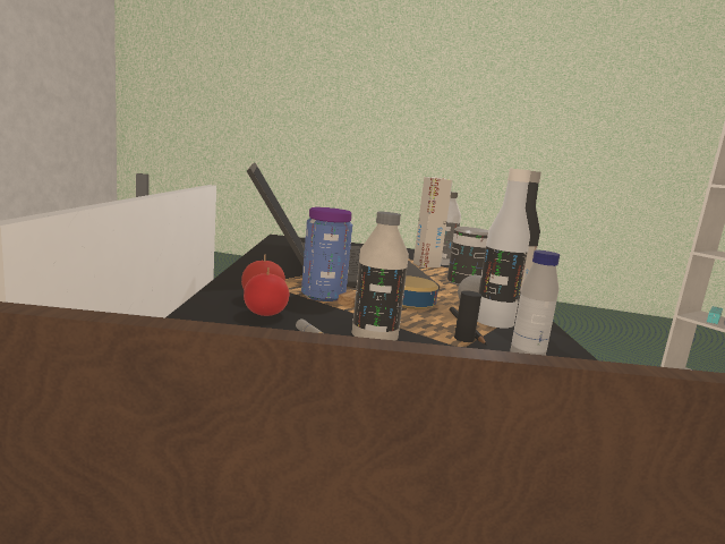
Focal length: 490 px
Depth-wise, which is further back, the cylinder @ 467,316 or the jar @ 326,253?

The jar.

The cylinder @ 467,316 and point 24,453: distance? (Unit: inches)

About 19.1 inches.

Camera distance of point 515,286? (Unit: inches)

28.1 inches.

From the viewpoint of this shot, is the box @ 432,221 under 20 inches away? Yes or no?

No.

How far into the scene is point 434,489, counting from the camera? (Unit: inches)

I'd say 13.9 inches.

